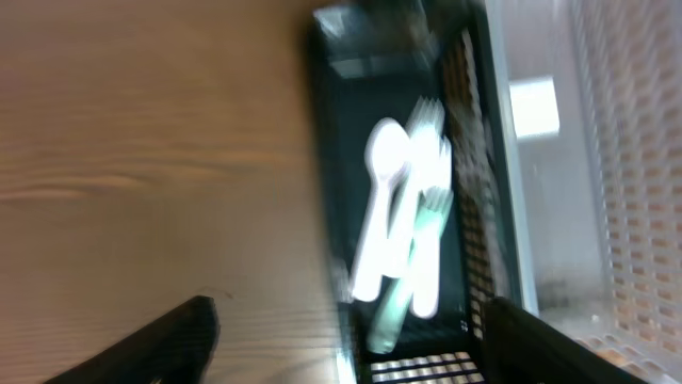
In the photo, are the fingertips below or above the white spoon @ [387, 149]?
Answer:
below
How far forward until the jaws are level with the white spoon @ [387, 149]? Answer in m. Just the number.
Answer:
0.22
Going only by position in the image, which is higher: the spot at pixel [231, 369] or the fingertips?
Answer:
the fingertips
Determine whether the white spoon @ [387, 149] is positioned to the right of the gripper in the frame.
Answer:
yes
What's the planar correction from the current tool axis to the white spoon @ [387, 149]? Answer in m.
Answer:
0.04 right, 0.03 down
